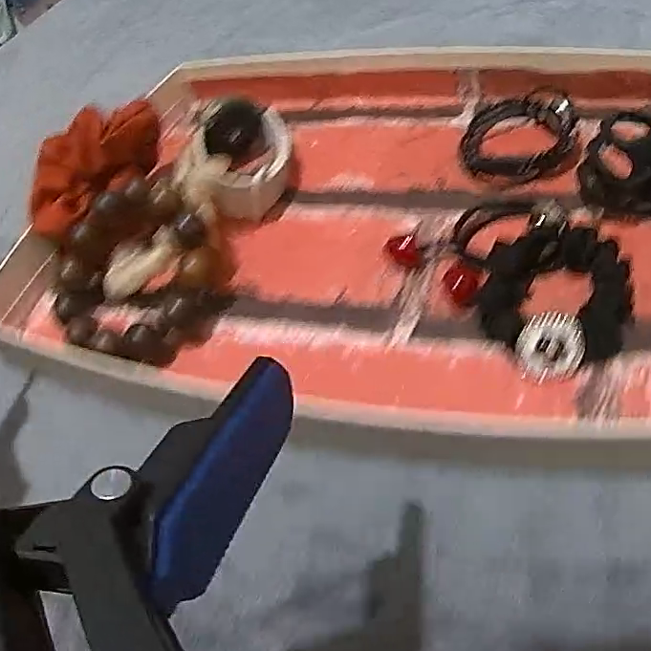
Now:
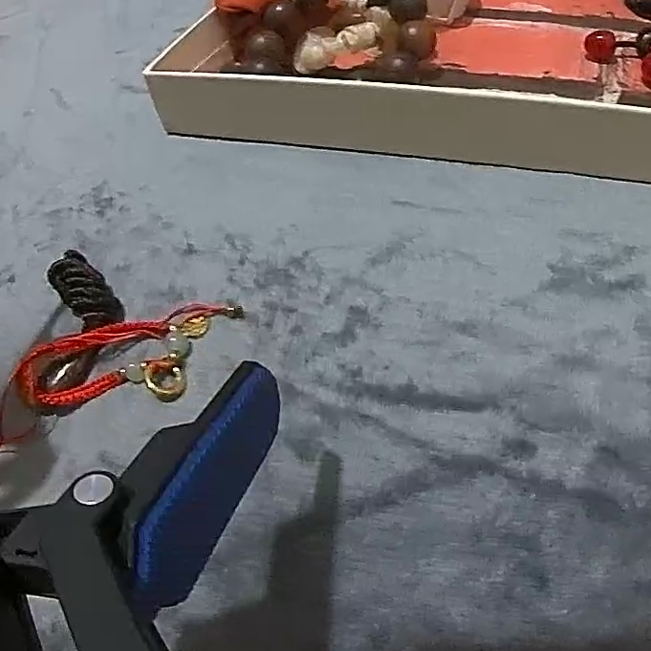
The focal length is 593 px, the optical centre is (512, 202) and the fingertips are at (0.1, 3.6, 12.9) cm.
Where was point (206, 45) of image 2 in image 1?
[24, 273]
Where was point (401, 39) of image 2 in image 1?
[182, 275]
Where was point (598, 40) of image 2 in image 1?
[401, 248]
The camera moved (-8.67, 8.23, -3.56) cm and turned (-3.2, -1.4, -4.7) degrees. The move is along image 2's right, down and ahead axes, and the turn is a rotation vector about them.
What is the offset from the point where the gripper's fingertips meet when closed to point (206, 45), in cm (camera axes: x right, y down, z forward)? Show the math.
Same point in image 1: (24, 273)
Lens distortion: too large to triangulate
Depth: about 27.2 cm
Right of the camera: about -16.0 cm
Down from the camera: about -8.2 cm
Offset = (right, down, depth) - fingertips = (-16.0, -8.2, 27.2) - (0.1, 3.6, 12.9) = (-16.1, -11.8, 14.3) cm
Between the fingers? no
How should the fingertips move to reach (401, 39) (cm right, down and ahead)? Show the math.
Same point in image 1: (182, 275)
Lens distortion: too large to triangulate
Depth: about 26.4 cm
Right of the camera: about -5.1 cm
Down from the camera: about -7.5 cm
Offset = (right, down, depth) - fingertips = (-5.1, -7.5, 26.4) - (0.1, 3.6, 12.9) = (-5.2, -11.1, 13.5) cm
Between the fingers? no
